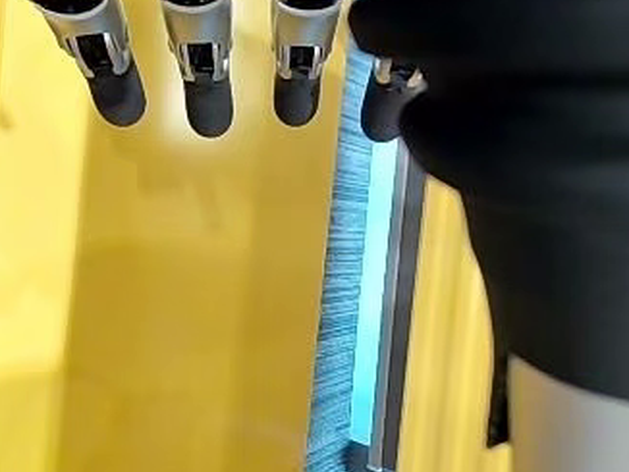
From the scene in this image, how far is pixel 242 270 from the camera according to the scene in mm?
647

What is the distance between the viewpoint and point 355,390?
1083 mm

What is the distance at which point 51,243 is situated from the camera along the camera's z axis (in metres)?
0.445

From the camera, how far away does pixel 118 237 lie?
1.639ft

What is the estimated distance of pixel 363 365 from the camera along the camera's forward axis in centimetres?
108.0

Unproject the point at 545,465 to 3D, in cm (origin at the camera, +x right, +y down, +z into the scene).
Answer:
(2.4, 2.4, 6.7)

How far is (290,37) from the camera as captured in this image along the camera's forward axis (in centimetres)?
16.0

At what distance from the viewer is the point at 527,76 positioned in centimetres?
5.3

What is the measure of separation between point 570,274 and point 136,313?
50.0cm

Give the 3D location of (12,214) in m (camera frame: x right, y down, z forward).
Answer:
(-0.220, -0.016, 0.418)

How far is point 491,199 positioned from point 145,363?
516mm

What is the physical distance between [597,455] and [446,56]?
0.041 m

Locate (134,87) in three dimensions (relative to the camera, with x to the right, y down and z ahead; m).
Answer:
(-0.050, -0.041, 0.164)

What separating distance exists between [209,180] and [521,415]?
0.547 metres

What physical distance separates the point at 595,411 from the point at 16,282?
1.432 ft

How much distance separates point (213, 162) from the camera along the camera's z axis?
597 millimetres

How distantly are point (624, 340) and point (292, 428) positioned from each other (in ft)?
2.418

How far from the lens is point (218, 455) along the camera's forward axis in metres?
0.631
